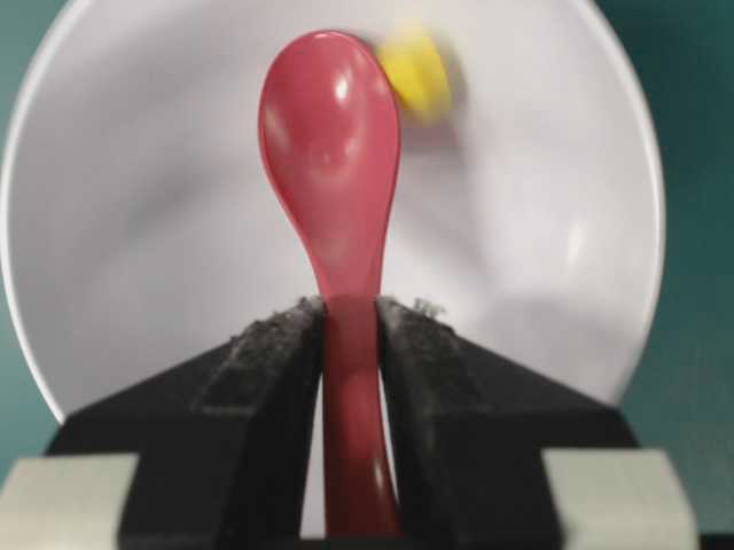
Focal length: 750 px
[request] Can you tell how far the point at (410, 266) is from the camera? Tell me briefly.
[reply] In this image, the depth of the point at (410, 266) is roughly 0.214 m.
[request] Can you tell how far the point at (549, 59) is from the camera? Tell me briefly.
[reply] In this image, the depth of the point at (549, 59) is roughly 0.167 m.
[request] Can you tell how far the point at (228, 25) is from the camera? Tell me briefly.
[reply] In this image, the depth of the point at (228, 25) is roughly 0.198 m.
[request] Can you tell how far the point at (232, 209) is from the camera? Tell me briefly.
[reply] In this image, the depth of the point at (232, 209) is roughly 0.219 m.
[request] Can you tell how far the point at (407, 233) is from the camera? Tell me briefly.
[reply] In this image, the depth of the point at (407, 233) is roughly 0.212 m.
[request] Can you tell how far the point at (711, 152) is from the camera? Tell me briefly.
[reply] In this image, the depth of the point at (711, 152) is roughly 0.210 m.
